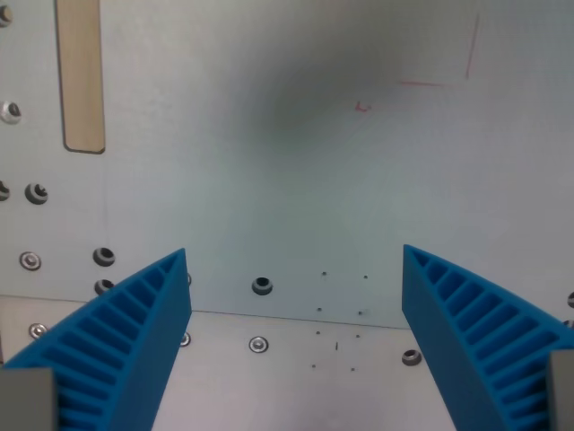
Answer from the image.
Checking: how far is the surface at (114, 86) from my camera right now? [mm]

I'd say 410 mm.

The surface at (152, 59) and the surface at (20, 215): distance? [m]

It's about 0.174 m.

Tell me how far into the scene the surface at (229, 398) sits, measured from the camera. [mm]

About 522 mm from the camera.

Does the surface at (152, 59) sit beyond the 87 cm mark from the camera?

No.

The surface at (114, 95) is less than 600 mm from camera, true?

Yes.

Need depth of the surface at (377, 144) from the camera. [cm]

I'd estimate 42.9 cm.

